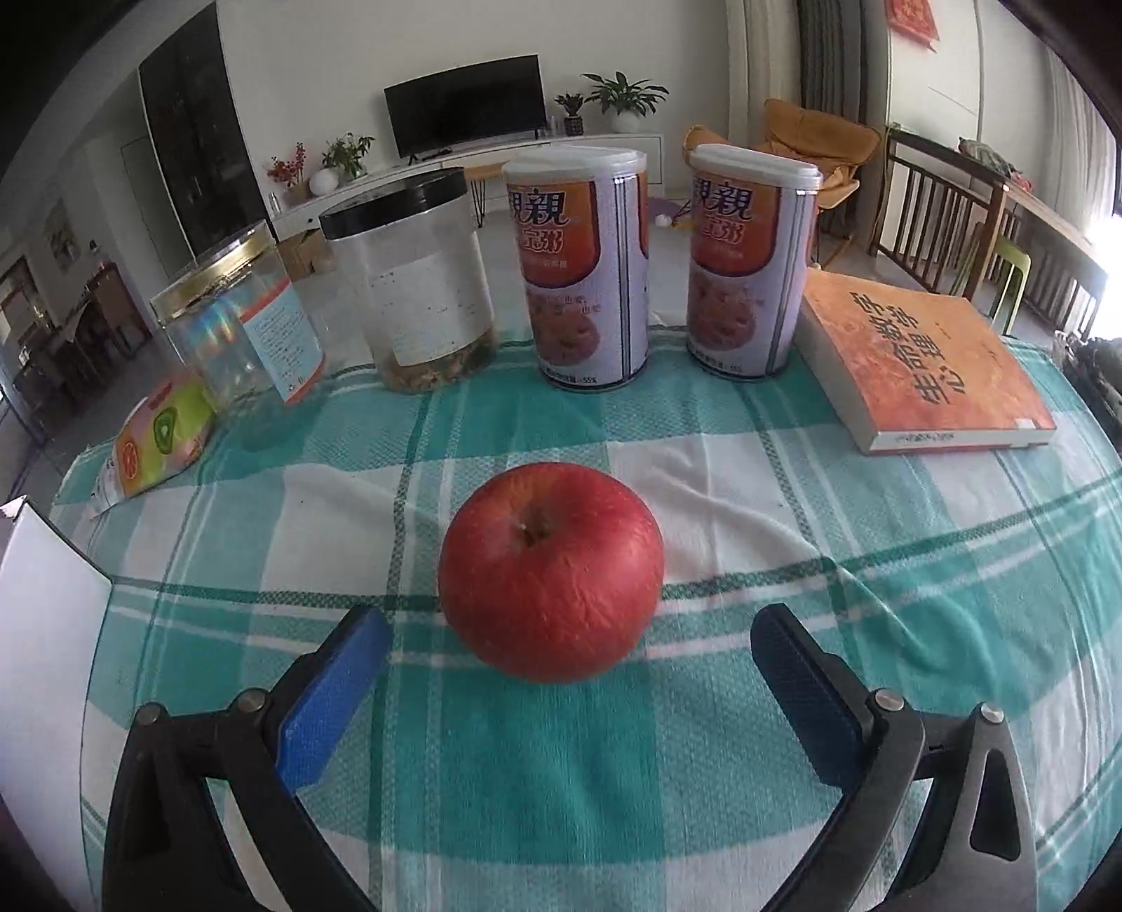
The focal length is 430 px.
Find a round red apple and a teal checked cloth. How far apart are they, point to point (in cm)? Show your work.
Round red apple: at (551, 558), depth ~ 10.4 cm
Teal checked cloth: at (660, 783), depth ~ 11.0 cm
Gap across the image ~ 8.3 cm
Depth gap = 11.0 - 10.4 = 0.6 cm
Distance = sqrt(gap across the image**2 + depth gap**2) = sqrt(8.3**2 + 0.6**2) = 8.3 cm
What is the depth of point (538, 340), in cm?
21.5
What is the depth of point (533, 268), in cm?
18.0
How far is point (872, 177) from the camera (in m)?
1.223
